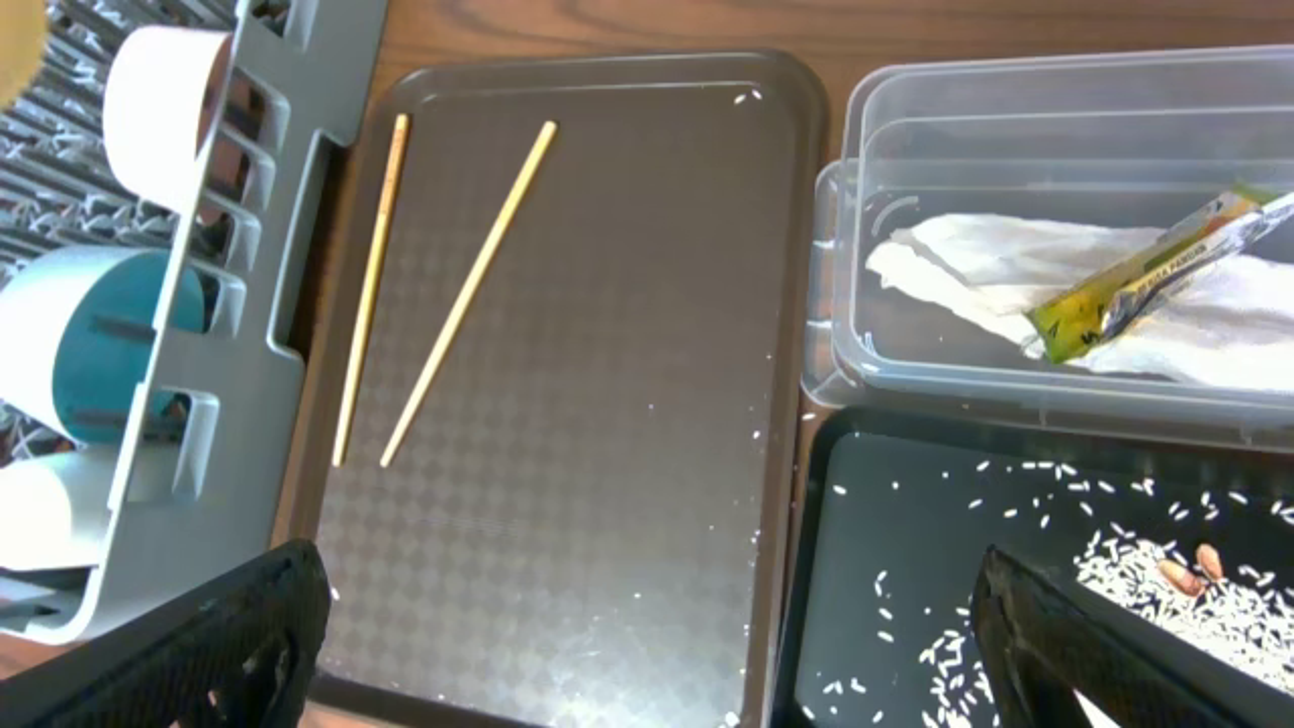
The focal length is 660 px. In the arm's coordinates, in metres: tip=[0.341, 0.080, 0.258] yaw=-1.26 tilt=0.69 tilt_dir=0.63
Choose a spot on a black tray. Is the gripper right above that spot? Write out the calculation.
Black tray: pixel (910, 532)
Spot straight below the gripper: (768, 536)
Offset right in the image ≈ 0.070 m
Offset up in the image ≈ 0.004 m
Image right, in the arm's axes = (cos(yaw), sin(yaw)) = (cos(-1.26), sin(-1.26)) = (0.306, -0.952)
Image up, in the arm's axes = (-sin(yaw), cos(yaw)) = (0.952, 0.306)
Move = offset right × image right + offset up × image up = 0.070 × (0.306, -0.952) + 0.004 × (0.952, 0.306) = (0.025, -0.065) m
Goal = tip + move = (0.341, 0.080) + (0.025, -0.065) = (0.366, 0.015) m
Distance to move = √(0.025² + (-0.065)²) = 0.070 m
Lined up (within 0.02 m)? 0.070 ≥ 0.02, so no
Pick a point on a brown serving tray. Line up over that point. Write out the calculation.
Brown serving tray: pixel (555, 557)
Spot straight below the gripper: (768, 536)
Offset right in the image ≈ -0.119 m
Offset up in the image ≈ -0.013 m
Image right, in the arm's axes = (cos(yaw), sin(yaw)) = (cos(-1.26), sin(-1.26)) = (0.306, -0.952)
Image up, in the arm's axes = (-sin(yaw), cos(yaw)) = (0.952, 0.306)
Move = offset right × image right + offset up × image up = -0.119 × (0.306, -0.952) + (-0.013) × (0.952, 0.306) = (-0.049, 0.109) m
Goal = tip + move = (0.341, 0.080) + (-0.049, 0.109) = (0.292, 0.189) m
Distance to move = √((-0.049)² + 0.109²) = 0.120 m
Lined up to begin with (within 0.02 m)? 0.120 ≥ 0.02, so no
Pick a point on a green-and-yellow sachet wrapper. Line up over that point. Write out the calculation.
Green-and-yellow sachet wrapper: pixel (1088, 314)
Spot straight below the gripper: (768, 536)
Offset right in the image ≈ 0.147 m
Offset up in the image ≈ 0.100 m
Image right, in the arm's axes = (cos(yaw), sin(yaw)) = (cos(-1.26), sin(-1.26)) = (0.306, -0.952)
Image up, in the arm's axes = (-sin(yaw), cos(yaw)) = (0.952, 0.306)
Move = offset right × image right + offset up × image up = 0.147 × (0.306, -0.952) + 0.100 × (0.952, 0.306) = (0.140, -0.109) m
Goal = tip + move = (0.341, 0.080) + (0.140, -0.109) = (0.481, -0.029) m
Distance to move = √(0.140² + (-0.109)²) = 0.177 m
Lined up to begin with (within 0.02 m)? 0.177 ≥ 0.02, so no
